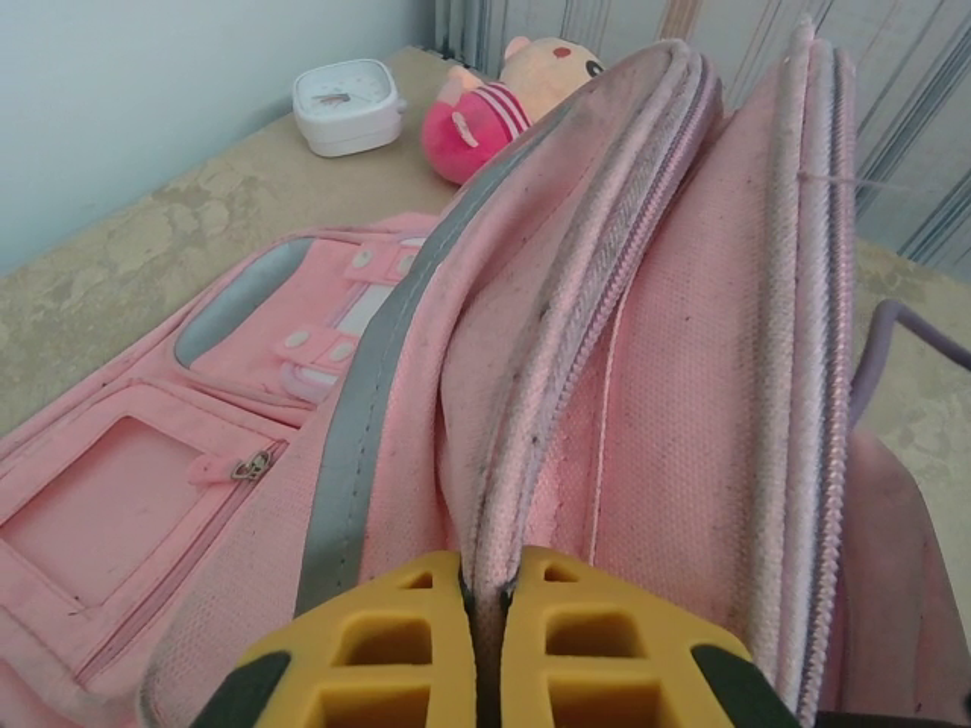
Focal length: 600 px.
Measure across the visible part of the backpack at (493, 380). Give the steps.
Physical span ≈ 54.4 cm
Opposite edges: (77, 389), (878, 373)
Apparent span = √((878 - 77)² + (389 - 373)²) = 801 px
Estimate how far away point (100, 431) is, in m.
0.341
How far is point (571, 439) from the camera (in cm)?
9.0
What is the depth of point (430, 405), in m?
0.108
